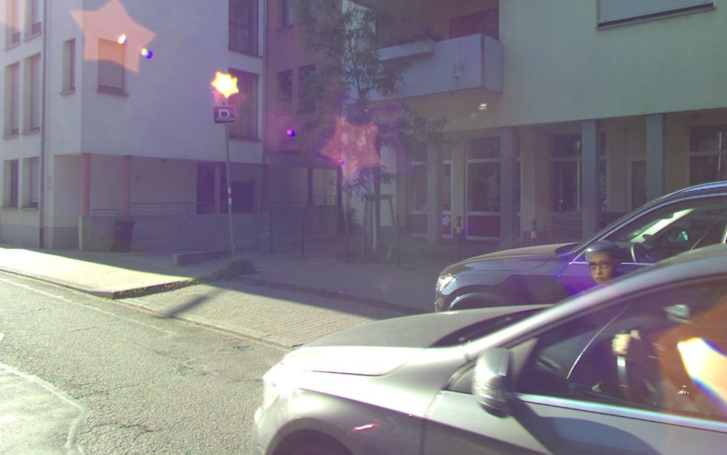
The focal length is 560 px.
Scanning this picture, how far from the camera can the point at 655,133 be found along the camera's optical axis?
12.7 metres

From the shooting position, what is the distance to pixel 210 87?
1848cm

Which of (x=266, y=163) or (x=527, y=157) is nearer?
(x=527, y=157)

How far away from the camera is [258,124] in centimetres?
2010

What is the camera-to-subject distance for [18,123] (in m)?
19.3

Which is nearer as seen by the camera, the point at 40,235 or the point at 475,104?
the point at 475,104

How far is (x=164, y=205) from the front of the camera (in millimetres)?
19377

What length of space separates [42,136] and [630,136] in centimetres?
1637

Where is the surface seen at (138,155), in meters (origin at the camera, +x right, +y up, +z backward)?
(-6.63, 2.08, -16.80)

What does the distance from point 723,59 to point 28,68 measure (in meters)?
19.5

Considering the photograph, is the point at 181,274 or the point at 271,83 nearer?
the point at 181,274

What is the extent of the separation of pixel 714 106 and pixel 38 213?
714 inches

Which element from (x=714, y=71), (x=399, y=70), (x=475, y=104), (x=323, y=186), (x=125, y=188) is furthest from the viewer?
(x=323, y=186)

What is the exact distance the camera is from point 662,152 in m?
10.7

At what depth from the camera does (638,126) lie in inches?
507

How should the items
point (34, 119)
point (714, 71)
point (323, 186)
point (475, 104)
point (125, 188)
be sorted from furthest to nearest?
point (323, 186)
point (34, 119)
point (125, 188)
point (475, 104)
point (714, 71)

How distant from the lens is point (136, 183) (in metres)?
18.5

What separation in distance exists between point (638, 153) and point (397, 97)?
19.3ft

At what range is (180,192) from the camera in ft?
65.0

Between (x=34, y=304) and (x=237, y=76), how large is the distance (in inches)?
517

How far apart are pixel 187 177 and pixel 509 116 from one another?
39.5 ft

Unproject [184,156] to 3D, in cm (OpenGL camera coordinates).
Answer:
(-562, 220, -1792)

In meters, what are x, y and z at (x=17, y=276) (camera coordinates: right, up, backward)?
(-7.54, -1.00, -12.80)
